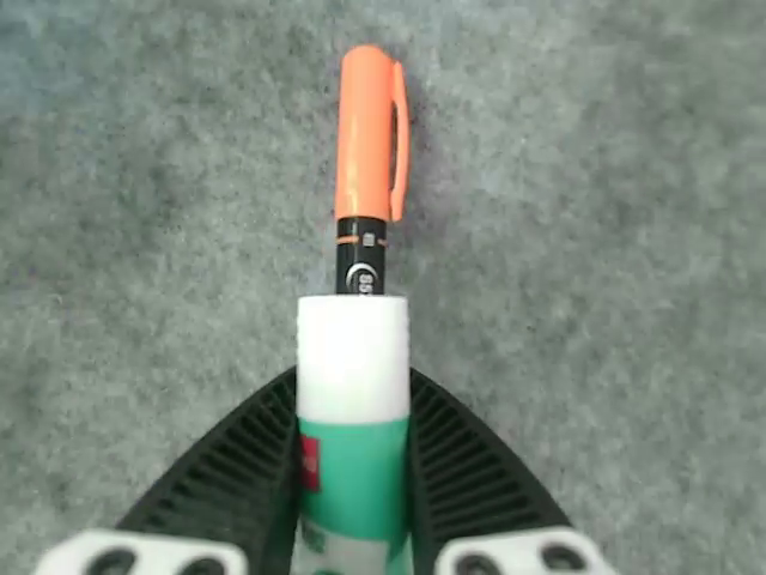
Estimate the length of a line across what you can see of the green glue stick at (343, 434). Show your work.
Physical span ≈ 2.1 cm
Opposite edges: (301, 434), (406, 434)
Apparent span = 406 − 301 = 105 px
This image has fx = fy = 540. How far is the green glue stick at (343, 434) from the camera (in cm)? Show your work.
Distance = focal length × physical span ÷ apparent span = 540 × 2.1 ÷ 105 = 10.8 cm
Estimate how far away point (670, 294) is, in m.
0.145
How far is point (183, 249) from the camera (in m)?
0.139
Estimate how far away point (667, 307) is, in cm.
14.5
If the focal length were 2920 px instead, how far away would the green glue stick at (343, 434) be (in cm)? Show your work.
Distance = focal length × physical span ÷ apparent span = 2920 × 2.1 ÷ 105 = 58.4 cm
